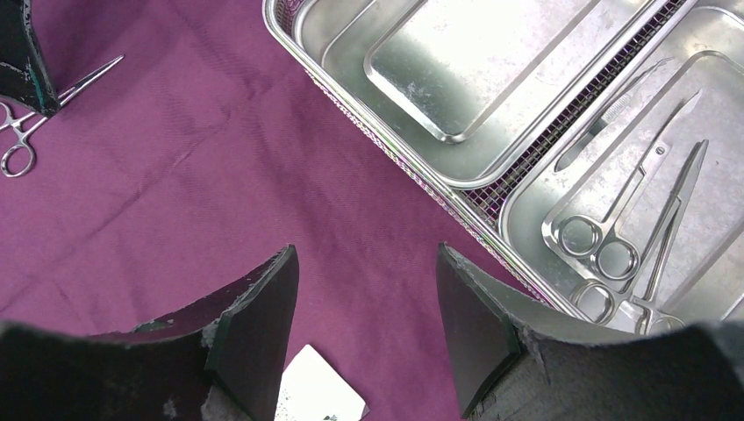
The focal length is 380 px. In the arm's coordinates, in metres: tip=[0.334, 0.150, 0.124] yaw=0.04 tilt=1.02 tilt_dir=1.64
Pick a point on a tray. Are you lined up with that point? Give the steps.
Tray: at (688, 65)
Where the gripper would land if it went straight down: (377, 258)
Gap right in the picture ≈ 0.209 m
Gap up in the picture ≈ 0.127 m
Picture right, in the arm's axes = (cos(yaw), sin(yaw)) = (cos(0.04), sin(0.04)) = (0.999, 0.040)
Picture up, in the arm's axes = (-sin(yaw), cos(yaw)) = (-0.040, 0.999)
Move = gap right × picture right + gap up × picture up = 0.209 × (0.999, 0.040) + 0.127 × (-0.040, 0.999) = (0.204, 0.135) m
New position = tip + move = (0.334, 0.150) + (0.204, 0.135) = (0.538, 0.285) m
Length of the move = √(0.204² + 0.135²) = 0.245 m
Lined up (within 0.02 m)? 0.245 ≥ 0.02, so no
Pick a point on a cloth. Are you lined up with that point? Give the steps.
Cloth: at (208, 166)
Where the gripper would land if it went straight down: (377, 258)
Gap right in the picture ≈ -0.124 m
Gap up in the picture ≈ 0.067 m
Picture right, in the arm's axes = (cos(yaw), sin(yaw)) = (cos(0.04), sin(0.04)) = (0.999, 0.040)
Picture up, in the arm's axes = (-sin(yaw), cos(yaw)) = (-0.040, 0.999)
Move = gap right × picture right + gap up × picture up = -0.124 × (0.999, 0.040) + 0.067 × (-0.040, 0.999) = (-0.127, 0.062) m
New position = tip + move = (0.334, 0.150) + (-0.127, 0.062) = (0.207, 0.212) m
Length of the move = √((-0.127)² + 0.062²) = 0.141 m
Lined up (within 0.02 m)? 0.141 ≥ 0.02, so no
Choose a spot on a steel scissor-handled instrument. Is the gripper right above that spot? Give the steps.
Steel scissor-handled instrument: at (75, 91)
Where the gripper would land if it went straight down: (377, 258)
Gap right in the picture ≈ -0.236 m
Gap up in the picture ≈ 0.131 m
Picture right, in the arm's axes = (cos(yaw), sin(yaw)) = (cos(0.04), sin(0.04)) = (0.999, 0.040)
Picture up, in the arm's axes = (-sin(yaw), cos(yaw)) = (-0.040, 0.999)
Move = gap right × picture right + gap up × picture up = -0.236 × (0.999, 0.040) + 0.131 × (-0.040, 0.999) = (-0.241, 0.121) m
New position = tip + move = (0.334, 0.150) + (-0.241, 0.121) = (0.093, 0.271) m
Length of the move = √((-0.241)² + 0.121²) = 0.270 m
Lined up (within 0.02 m)? 0.270 ≥ 0.02, so no
